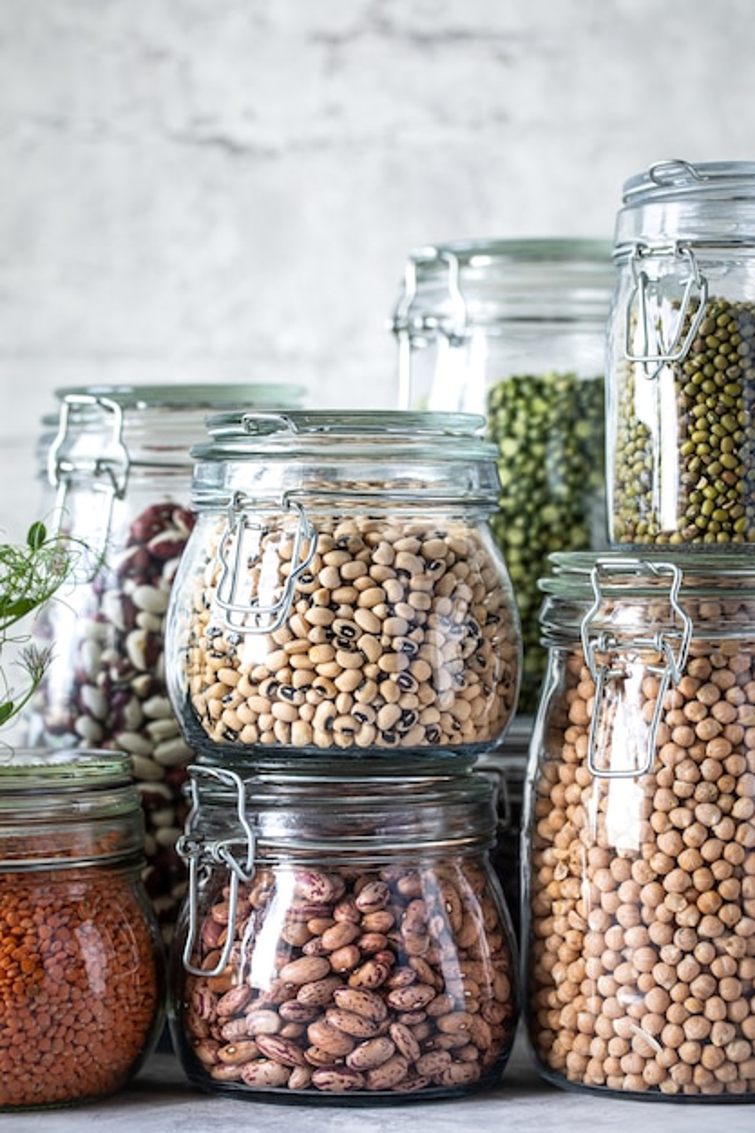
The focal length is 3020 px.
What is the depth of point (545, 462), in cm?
111.7
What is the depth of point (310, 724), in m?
0.970
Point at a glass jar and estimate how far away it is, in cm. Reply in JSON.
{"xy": [129, 587], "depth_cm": 109.2}
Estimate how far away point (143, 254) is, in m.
1.361
